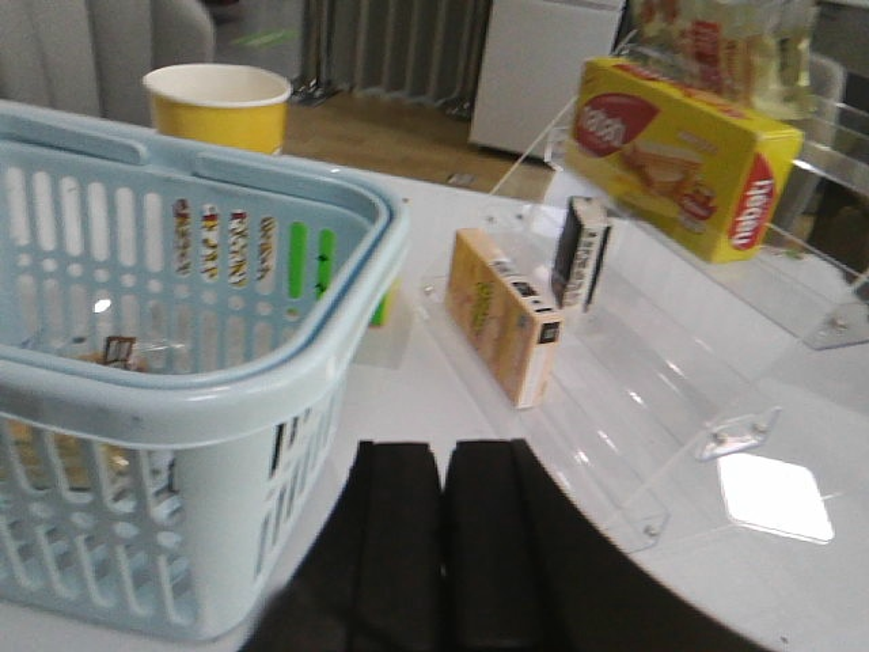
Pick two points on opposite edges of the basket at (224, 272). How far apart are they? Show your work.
True span ≈ 26.8 cm
Opposite edges: (110, 624), (208, 145)
Span in the image = √((208 - 110)² + (624 - 145)²) = 489 px
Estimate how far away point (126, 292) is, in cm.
45.4
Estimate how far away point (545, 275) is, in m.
0.538
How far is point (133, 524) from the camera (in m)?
0.284
